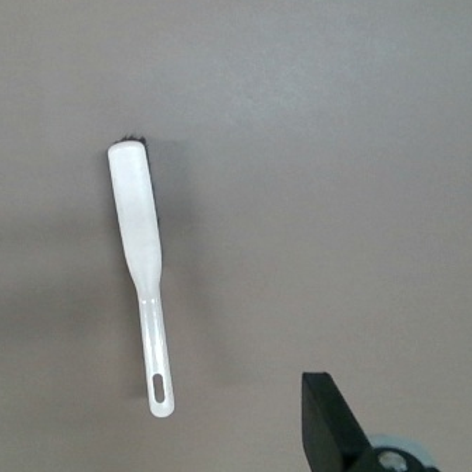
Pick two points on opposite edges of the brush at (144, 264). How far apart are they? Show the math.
Physical size ≈ 27.5 cm
Edges: (124, 140), (169, 414)
Size in pixels = √((169 − 124)² + (414 − 140)²) = 278 px
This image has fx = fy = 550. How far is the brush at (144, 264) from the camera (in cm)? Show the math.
Depth = focal length × physical size / size in pixels = 550 × 27.5 / 278 = 54.4 cm
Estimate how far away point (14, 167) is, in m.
0.598
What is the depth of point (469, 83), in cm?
57.8
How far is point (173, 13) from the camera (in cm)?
57.9
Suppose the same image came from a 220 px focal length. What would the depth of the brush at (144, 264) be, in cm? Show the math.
Depth = focal length × physical size / size in pixels = 220 × 27.5 / 278 = 21.8 cm
